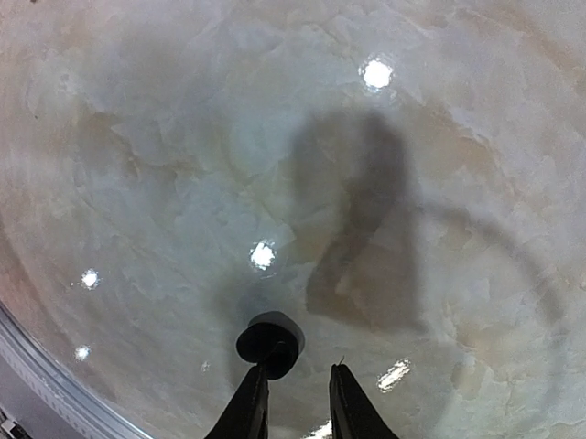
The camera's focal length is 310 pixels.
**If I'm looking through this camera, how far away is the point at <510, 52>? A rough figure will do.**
Approximately 8 centimeters.

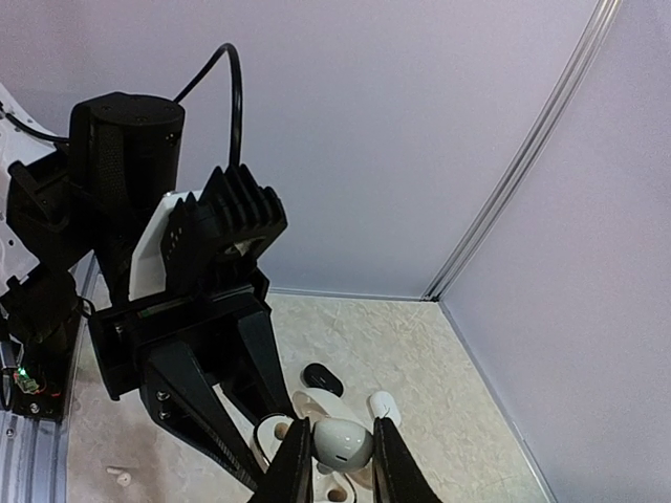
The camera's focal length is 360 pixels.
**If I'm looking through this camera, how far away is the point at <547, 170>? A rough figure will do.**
Approximately 61 centimeters.

